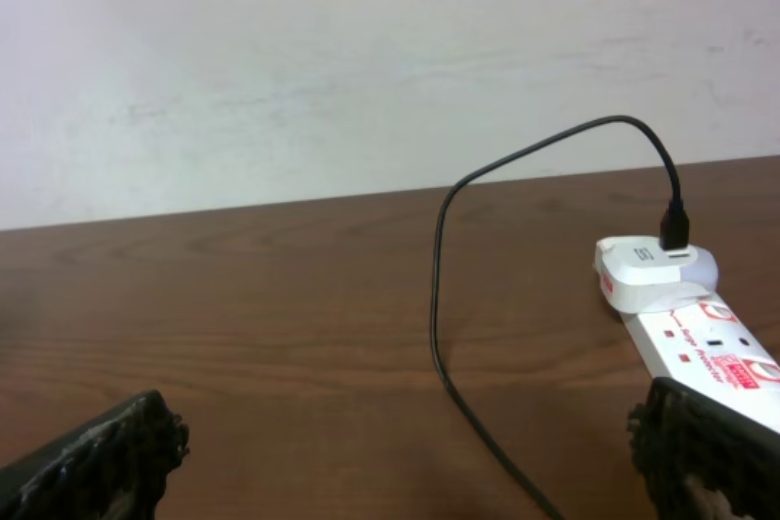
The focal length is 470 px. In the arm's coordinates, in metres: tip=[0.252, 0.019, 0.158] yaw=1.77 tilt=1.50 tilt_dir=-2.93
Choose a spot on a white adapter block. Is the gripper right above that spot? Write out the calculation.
White adapter block: at (699, 348)
Spot straight below the gripper: below the picture
Gap right in the picture ≈ 0.166 m
Gap up in the picture ≈ 0.158 m
Picture right, in the arm's axes = (cos(yaw), sin(yaw)) = (cos(1.77), sin(1.77)) = (-0.198, 0.980)
Picture up, in the arm's axes = (-sin(yaw), cos(yaw)) = (-0.980, -0.198)
Move = gap right · picture right + gap up · picture up = 0.166 · (-0.198, 0.980) + 0.158 · (-0.980, -0.198) = (-0.188, 0.131) m
Goal = tip + move = (0.252, 0.019) + (-0.188, 0.131) = (0.064, 0.150) m
Length of the move = √((-0.188)² + 0.131²) = 0.229 m
Lined up (within 0.02 m)? 0.229 ≥ 0.02, so no
